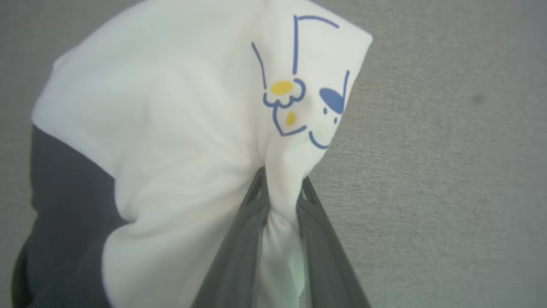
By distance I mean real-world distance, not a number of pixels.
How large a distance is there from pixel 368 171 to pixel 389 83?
65 millimetres

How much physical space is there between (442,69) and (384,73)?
4.7cm

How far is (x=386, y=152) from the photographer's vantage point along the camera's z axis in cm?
14.5

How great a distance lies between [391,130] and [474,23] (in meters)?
0.12

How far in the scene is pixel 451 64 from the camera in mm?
154

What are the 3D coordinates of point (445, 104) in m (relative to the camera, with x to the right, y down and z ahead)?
(0.123, -0.035, 0.148)

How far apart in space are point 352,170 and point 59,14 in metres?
0.23

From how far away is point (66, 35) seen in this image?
132mm

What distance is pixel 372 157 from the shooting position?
0.14m

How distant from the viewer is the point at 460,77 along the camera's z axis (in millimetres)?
152

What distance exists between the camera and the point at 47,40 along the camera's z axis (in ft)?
0.43

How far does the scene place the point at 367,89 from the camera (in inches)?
5.78

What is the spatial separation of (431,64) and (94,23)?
238 mm

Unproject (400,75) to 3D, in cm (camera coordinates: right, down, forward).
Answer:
(9.1, -5.6, 15.0)

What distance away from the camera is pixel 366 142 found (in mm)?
145

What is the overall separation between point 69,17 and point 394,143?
23.7 cm

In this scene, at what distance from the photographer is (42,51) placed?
12.9cm

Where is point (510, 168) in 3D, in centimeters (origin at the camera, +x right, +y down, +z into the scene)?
(16.3, 1.1, 13.7)
